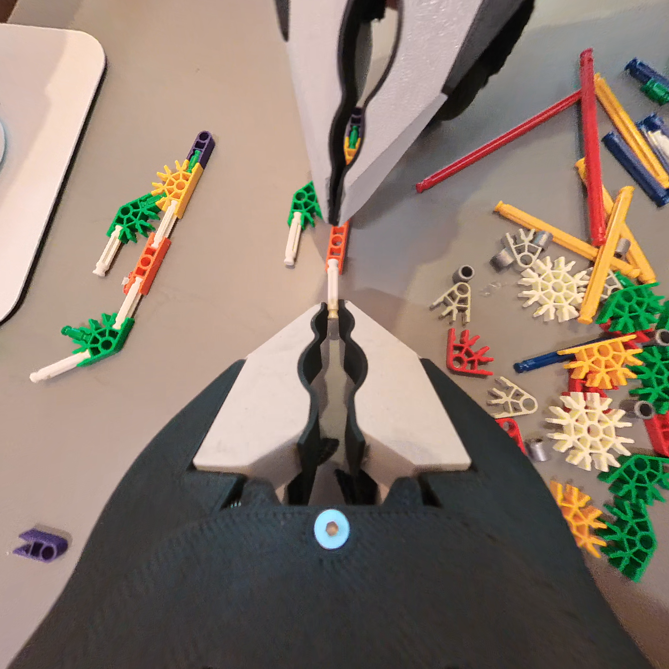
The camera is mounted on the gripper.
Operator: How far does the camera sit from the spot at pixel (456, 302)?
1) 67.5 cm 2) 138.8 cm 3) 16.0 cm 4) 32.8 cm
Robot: 3
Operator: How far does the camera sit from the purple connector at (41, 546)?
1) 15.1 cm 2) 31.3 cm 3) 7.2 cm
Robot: 1
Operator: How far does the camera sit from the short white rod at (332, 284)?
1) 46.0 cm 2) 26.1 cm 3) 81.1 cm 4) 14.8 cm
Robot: 4
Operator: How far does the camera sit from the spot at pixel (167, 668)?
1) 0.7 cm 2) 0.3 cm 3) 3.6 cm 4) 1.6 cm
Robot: 3
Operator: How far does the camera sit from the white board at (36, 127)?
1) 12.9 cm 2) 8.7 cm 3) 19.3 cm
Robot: 3
